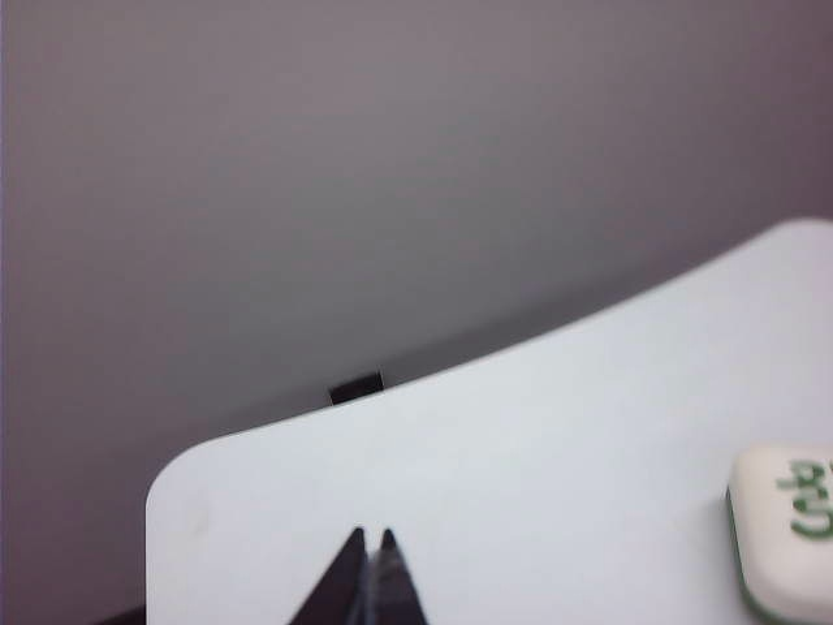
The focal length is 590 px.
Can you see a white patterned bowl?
no
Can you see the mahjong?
yes
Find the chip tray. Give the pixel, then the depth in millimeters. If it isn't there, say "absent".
absent
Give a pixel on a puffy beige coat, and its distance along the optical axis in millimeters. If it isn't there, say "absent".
absent
